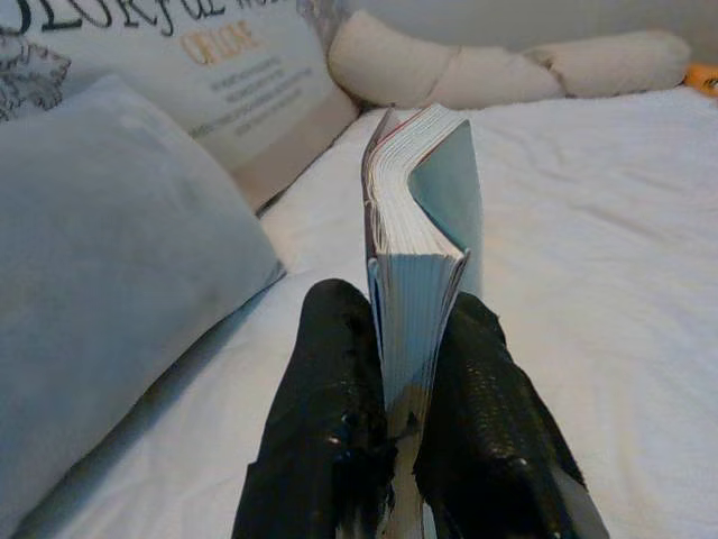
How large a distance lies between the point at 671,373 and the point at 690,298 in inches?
4.09

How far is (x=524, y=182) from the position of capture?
63.0cm

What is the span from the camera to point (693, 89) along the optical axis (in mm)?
881

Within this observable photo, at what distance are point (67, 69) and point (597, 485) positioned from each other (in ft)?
1.796

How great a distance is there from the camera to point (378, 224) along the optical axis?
69mm

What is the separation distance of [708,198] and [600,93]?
1.659ft

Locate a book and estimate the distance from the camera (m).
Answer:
(421, 264), 0.062 m

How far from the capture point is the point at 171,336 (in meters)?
0.353

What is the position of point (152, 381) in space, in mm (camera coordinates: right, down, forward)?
(-156, 86, 346)

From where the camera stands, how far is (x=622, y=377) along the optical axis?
0.328 m

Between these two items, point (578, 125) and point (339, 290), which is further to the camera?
point (578, 125)

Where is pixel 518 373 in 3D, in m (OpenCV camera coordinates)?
(0.022, 0.015, 0.063)

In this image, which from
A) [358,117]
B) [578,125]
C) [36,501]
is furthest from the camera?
[358,117]

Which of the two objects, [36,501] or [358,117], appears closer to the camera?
[36,501]

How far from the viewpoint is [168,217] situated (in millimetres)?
363

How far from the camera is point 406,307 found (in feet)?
0.208

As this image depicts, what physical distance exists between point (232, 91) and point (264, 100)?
73 millimetres

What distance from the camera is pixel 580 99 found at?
3.027 feet
